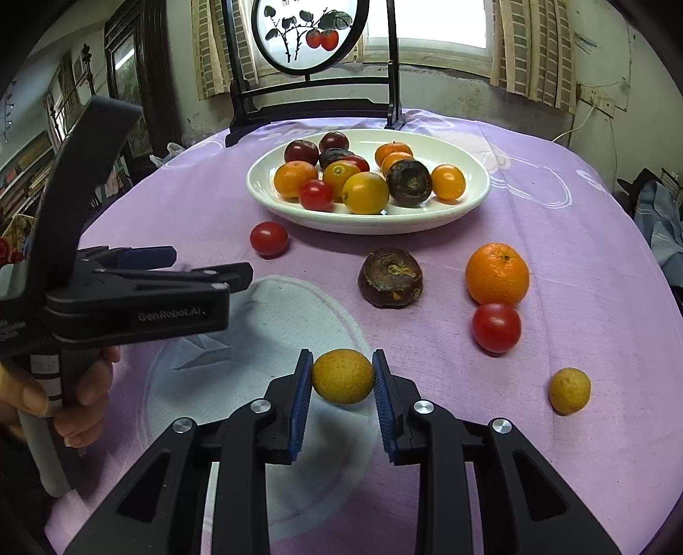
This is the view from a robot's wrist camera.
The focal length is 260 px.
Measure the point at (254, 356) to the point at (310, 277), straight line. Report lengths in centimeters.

7.0cm.

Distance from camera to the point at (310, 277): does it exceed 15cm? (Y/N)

Y.

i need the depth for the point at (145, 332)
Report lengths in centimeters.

8.2cm.

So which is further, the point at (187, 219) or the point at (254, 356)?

The point at (187, 219).

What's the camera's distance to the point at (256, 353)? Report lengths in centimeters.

15.1cm.

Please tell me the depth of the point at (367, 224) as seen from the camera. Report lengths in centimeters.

17.2cm.

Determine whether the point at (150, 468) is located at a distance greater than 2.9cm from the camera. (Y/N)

Y.

